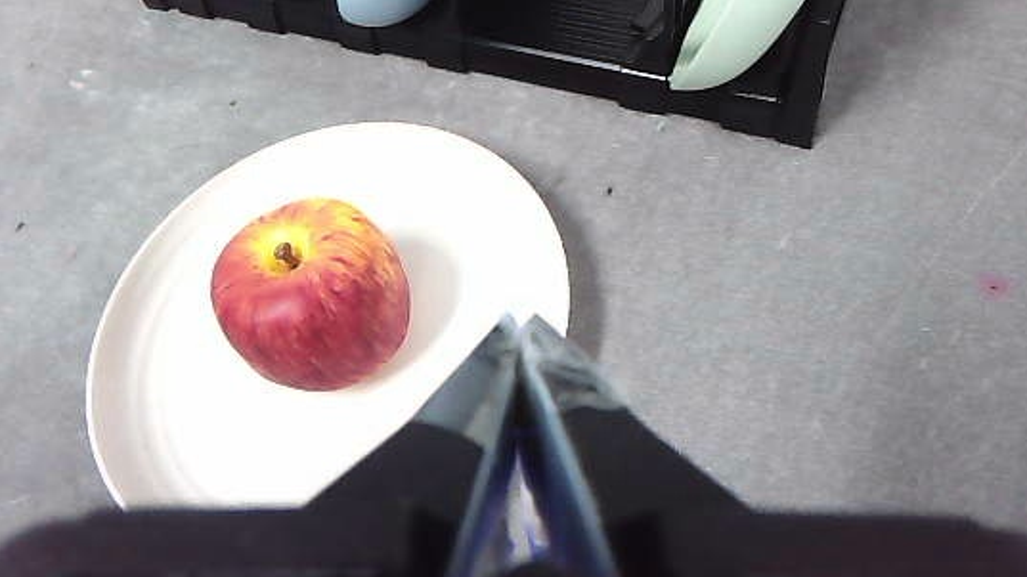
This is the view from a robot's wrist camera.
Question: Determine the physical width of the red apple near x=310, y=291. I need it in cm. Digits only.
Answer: 7.0

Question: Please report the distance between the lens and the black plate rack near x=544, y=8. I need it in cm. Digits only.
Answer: 47.1

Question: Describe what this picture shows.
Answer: A gripper is positioned over a gray surface near a white plate holding a red and yellow apple, with a black rack holding dishes at the top.

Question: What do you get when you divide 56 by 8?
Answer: Dividing 56 by 8 gives 7.

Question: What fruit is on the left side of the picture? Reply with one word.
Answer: Apple

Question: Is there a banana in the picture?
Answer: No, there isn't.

